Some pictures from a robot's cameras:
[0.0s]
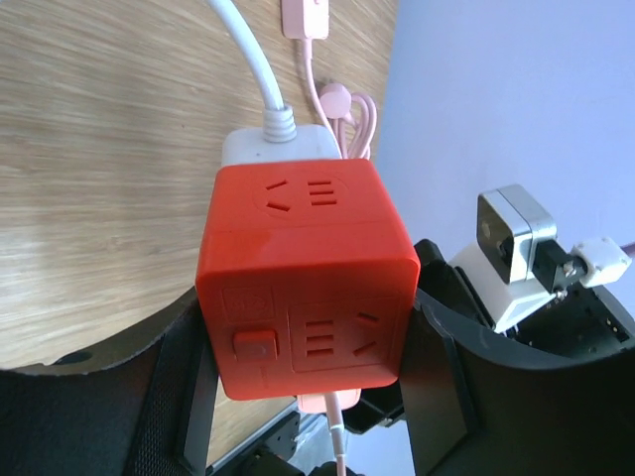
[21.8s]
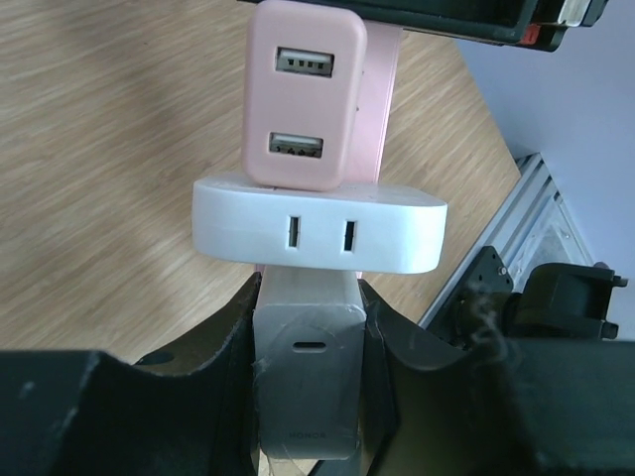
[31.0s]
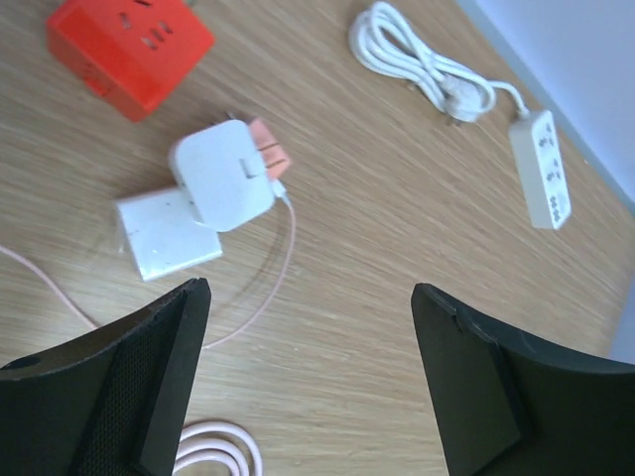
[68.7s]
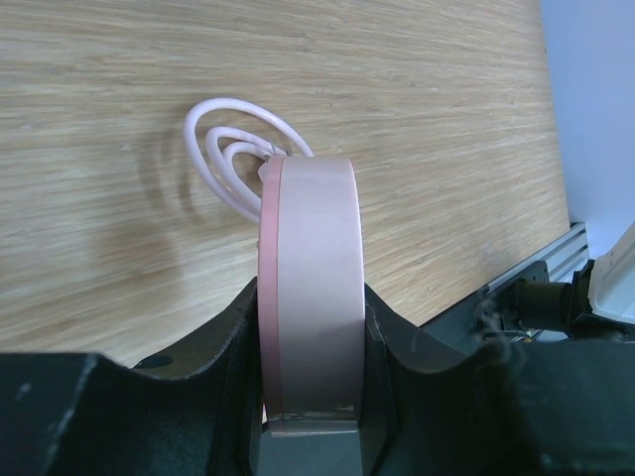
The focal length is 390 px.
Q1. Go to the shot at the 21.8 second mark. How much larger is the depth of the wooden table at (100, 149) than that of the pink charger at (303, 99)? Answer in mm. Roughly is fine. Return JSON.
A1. {"value_mm": 166}

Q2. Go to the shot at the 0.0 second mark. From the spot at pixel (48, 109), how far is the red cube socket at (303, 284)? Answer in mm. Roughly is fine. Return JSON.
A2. {"value_mm": 204}

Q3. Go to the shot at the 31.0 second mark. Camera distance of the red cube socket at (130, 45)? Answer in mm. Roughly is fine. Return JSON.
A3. {"value_mm": 197}

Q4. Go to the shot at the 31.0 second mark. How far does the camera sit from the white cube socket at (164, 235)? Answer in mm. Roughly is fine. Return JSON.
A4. {"value_mm": 249}

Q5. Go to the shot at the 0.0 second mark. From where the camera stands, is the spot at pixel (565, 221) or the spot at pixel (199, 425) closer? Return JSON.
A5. {"value": "spot at pixel (199, 425)"}

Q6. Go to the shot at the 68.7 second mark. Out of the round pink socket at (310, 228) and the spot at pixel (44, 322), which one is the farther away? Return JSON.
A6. {"value": "spot at pixel (44, 322)"}

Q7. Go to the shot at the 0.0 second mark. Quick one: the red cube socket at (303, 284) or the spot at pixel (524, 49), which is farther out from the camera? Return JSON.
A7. {"value": "spot at pixel (524, 49)"}

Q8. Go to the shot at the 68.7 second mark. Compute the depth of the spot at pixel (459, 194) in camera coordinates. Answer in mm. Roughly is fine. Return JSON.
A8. {"value_mm": 458}

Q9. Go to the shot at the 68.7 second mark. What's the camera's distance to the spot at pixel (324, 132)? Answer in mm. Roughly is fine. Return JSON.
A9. {"value_mm": 329}

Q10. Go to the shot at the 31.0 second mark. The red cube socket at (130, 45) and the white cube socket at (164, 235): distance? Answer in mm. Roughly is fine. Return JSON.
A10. {"value_mm": 110}

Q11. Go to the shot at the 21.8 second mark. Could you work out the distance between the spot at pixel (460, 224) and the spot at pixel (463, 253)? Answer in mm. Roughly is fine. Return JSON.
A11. {"value_mm": 35}

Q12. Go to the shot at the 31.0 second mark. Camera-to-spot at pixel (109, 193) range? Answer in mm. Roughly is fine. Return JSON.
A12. {"value_mm": 254}

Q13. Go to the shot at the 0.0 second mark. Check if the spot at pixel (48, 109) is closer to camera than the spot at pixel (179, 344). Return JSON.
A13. {"value": false}

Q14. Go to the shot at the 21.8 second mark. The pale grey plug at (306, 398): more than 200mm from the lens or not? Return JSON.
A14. {"value": false}

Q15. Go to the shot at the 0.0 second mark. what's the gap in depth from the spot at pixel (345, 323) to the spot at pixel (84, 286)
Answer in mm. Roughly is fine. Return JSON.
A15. {"value_mm": 143}

